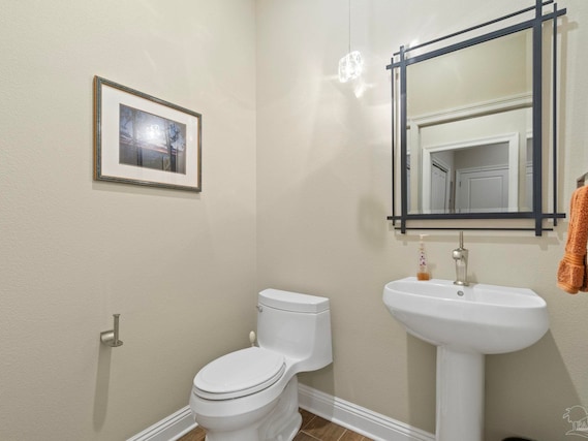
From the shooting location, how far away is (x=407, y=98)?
60.7 inches

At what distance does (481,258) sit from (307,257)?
3.00ft

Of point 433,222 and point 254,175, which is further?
point 254,175

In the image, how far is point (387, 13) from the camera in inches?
62.8

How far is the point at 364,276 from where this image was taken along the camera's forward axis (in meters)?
1.66

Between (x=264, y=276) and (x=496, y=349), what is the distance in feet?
4.51

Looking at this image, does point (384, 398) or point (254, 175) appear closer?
point (384, 398)

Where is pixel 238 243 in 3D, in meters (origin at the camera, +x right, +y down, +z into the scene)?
(-0.37, 0.15, 1.98)

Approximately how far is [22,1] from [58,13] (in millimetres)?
111

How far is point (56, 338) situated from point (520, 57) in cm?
224

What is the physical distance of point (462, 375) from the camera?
1.19 meters

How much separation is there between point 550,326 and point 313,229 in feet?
3.83

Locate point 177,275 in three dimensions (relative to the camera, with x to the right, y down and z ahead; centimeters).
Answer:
(-64, 30, 162)

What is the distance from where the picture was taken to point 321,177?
1812 mm

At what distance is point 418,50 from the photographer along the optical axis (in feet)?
4.96

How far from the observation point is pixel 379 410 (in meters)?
1.61

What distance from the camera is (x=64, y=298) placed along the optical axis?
1.21 m

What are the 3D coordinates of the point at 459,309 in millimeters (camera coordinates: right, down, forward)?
(584, 314, 1066)

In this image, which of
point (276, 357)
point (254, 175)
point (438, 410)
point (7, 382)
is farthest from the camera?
point (254, 175)

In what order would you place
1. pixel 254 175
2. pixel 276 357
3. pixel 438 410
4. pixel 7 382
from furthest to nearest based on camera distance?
1. pixel 254 175
2. pixel 276 357
3. pixel 438 410
4. pixel 7 382

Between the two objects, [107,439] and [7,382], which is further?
[107,439]

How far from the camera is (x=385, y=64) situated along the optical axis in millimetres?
1593

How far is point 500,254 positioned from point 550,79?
0.74 metres
